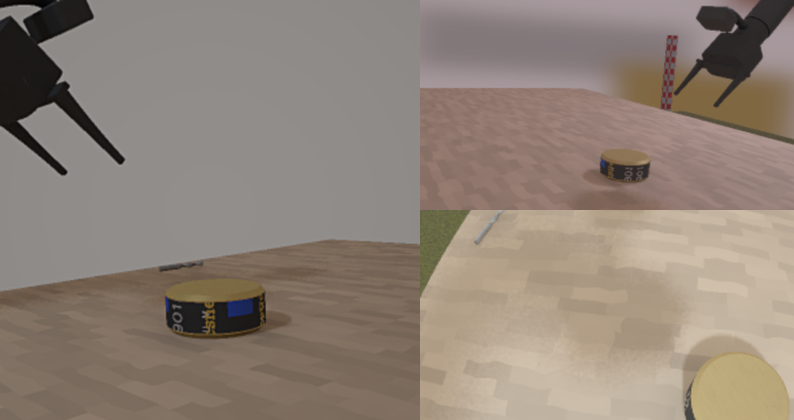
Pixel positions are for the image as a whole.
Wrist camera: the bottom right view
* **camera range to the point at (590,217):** 0.385 m.
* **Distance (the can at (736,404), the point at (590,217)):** 0.282 m.
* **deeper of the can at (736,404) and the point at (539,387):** The point at (539,387).
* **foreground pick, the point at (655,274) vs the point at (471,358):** The point at (471,358).
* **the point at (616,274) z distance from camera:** 0.331 m.
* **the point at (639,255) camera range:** 0.346 m.
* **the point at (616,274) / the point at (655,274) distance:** 0.040 m.
